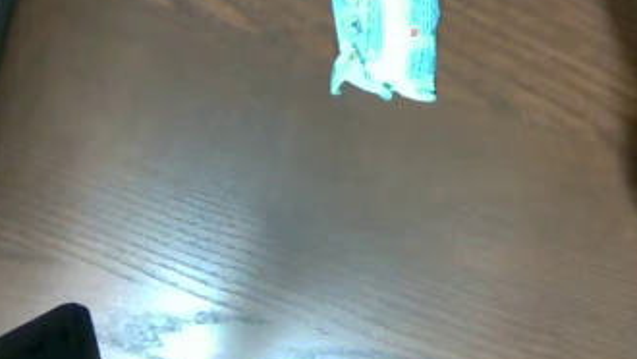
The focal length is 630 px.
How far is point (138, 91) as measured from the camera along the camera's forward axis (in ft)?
1.39

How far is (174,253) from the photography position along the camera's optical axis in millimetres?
439

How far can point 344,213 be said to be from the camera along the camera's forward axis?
0.43 m

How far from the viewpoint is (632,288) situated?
438 mm

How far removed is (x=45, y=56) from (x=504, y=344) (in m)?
0.37

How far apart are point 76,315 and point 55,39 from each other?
0.36m

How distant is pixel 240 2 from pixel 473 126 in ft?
0.58

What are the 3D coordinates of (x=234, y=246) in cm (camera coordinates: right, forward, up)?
(-5.5, 43.8, -4.4)

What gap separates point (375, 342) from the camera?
1.462 feet

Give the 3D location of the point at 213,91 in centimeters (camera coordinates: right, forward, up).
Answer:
(-6.9, 42.4, 5.9)

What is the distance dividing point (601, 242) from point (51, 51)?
39.6 cm

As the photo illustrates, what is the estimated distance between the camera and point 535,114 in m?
0.42

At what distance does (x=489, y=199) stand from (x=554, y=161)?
54mm

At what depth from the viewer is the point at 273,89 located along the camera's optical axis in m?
0.42

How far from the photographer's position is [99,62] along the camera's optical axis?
16.64 inches

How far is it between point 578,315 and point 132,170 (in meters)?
0.33

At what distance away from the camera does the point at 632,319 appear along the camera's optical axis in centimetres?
44.1

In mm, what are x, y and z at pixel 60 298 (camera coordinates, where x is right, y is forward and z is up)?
(-168, 444, -77)
